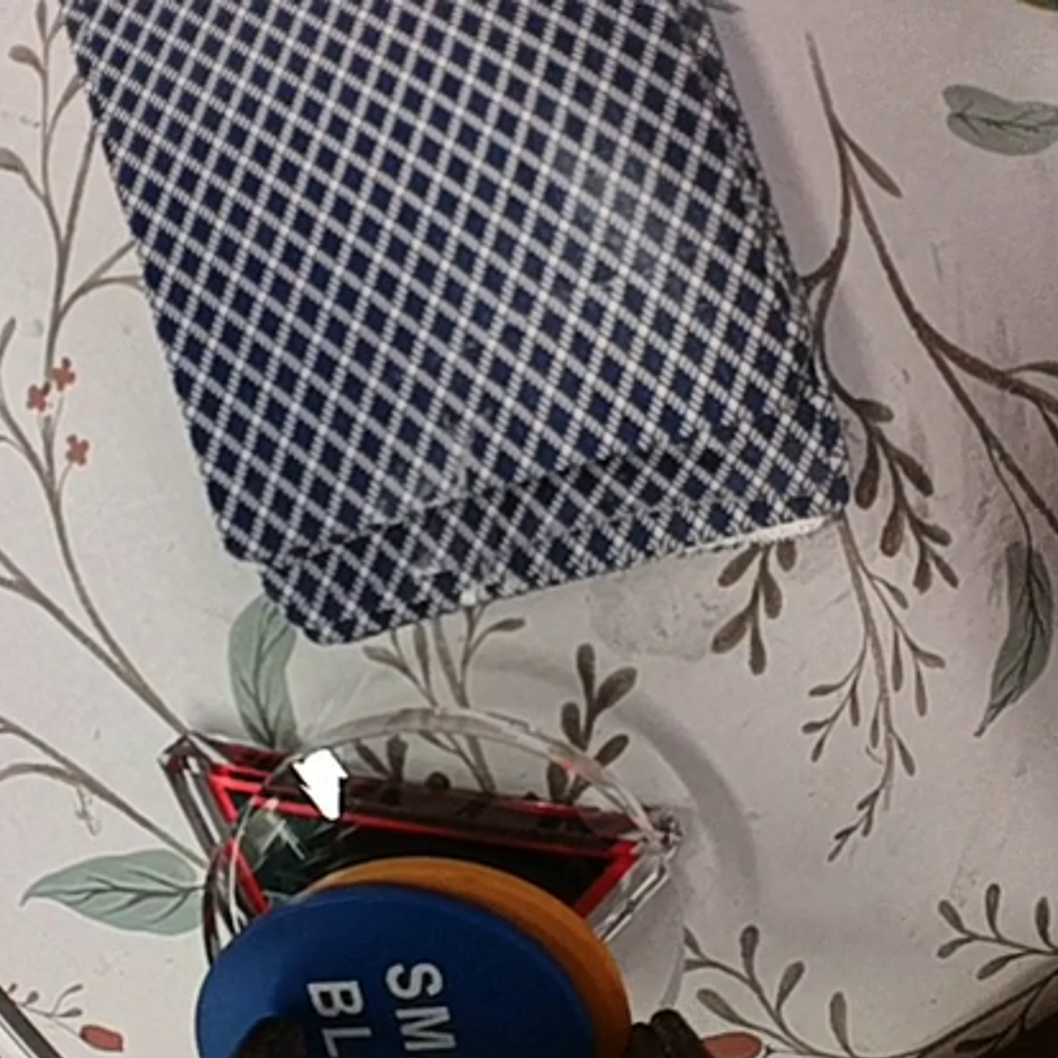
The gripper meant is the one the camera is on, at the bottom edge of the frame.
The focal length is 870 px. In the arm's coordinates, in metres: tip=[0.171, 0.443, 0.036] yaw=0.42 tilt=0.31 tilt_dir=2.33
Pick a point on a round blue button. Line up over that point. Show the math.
Round blue button: at (453, 1046)
Where the gripper would land: (465, 1054)
Error right in the picture ≈ 0.000 m
Error up in the picture ≈ 0.007 m
Picture right, in the arm's axes = (cos(yaw), sin(yaw)) = (cos(0.42), sin(0.42)) = (0.913, 0.408)
Picture up, in the arm's axes = (-sin(yaw), cos(yaw)) = (-0.408, 0.913)
Move = error right × picture right + error up × picture up = 0.000 × (0.913, 0.408) + 0.007 × (-0.408, 0.913) = (-0.003, 0.006) m
New position = tip + move = (0.171, 0.443) + (-0.003, 0.006) = (0.168, 0.449) m
Length of the move = √((-0.003)² + 0.006²) = 0.007 m
Lined up before the move (within 0.02 m)? 0.007 < 0.02, so yes
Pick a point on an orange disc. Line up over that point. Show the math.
Orange disc: at (497, 893)
Where the gripper would land: (465, 1054)
Error right in the picture ≈ 0.004 m
Error up in the picture ≈ 0.022 m
Picture right, in the arm's axes = (cos(yaw), sin(yaw)) = (cos(0.42), sin(0.42)) = (0.913, 0.408)
Picture up, in the arm's axes = (-sin(yaw), cos(yaw)) = (-0.408, 0.913)
Move = error right × picture right + error up × picture up = 0.004 × (0.913, 0.408) + 0.022 × (-0.408, 0.913) = (-0.005, 0.022) m
New position = tip + move = (0.171, 0.443) + (-0.005, 0.022) = (0.166, 0.465) m
Length of the move = √((-0.005)² + 0.022²) = 0.023 m
Lined up before the move (within 0.02 m)? 0.023 ≥ 0.02, so no
